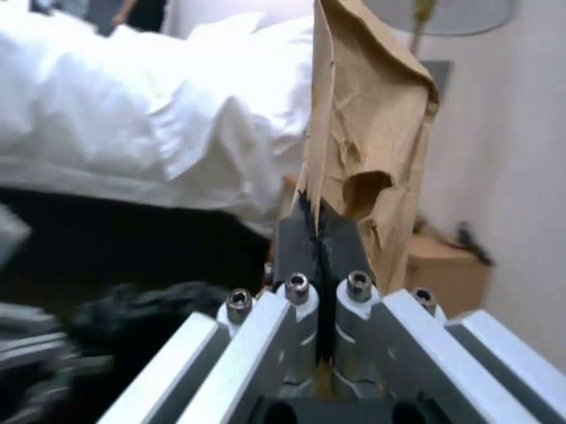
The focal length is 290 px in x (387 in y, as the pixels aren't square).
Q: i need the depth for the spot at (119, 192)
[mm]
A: 588 millimetres
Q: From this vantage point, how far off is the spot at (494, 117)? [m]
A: 0.669 metres
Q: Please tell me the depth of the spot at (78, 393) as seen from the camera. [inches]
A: 8.5 inches
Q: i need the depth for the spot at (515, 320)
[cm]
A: 61.2 centimetres
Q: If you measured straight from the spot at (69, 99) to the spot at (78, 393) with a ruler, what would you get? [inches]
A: 18.3 inches
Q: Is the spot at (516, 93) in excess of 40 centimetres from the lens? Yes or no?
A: yes
